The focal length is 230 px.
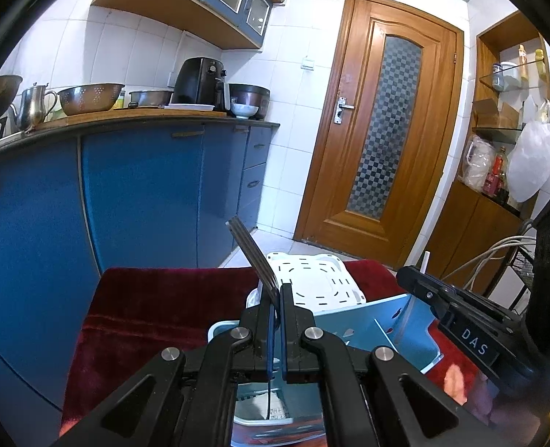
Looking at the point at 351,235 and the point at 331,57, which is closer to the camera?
the point at 331,57

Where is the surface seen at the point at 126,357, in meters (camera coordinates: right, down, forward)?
(-0.173, 0.151, 0.181)

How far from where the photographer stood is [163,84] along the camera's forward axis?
0.940 metres

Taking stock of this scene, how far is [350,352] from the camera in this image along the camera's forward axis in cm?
7.0

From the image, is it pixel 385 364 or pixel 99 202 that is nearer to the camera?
pixel 385 364

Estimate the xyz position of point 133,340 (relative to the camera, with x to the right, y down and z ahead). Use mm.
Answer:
(-174, 140, 205)

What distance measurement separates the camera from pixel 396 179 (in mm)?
1294

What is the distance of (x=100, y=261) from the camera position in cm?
42.3

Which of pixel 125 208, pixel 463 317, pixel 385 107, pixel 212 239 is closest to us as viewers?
pixel 463 317

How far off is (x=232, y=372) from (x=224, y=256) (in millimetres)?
1237

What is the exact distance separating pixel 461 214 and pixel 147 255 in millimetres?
1433

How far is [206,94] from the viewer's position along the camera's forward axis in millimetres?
884

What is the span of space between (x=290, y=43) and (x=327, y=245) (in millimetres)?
1467

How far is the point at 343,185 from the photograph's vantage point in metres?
1.419

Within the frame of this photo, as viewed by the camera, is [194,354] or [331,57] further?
[331,57]

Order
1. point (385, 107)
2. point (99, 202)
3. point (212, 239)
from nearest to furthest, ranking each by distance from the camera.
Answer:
1. point (99, 202)
2. point (212, 239)
3. point (385, 107)

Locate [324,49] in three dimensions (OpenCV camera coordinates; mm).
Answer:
(309, -1126, 1106)

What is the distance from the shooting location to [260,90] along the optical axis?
113.1 cm

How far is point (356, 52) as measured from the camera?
1053 mm

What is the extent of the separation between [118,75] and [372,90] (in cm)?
139.3

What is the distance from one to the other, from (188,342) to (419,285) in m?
0.253

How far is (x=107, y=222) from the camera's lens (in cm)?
42.6

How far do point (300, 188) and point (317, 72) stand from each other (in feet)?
2.658
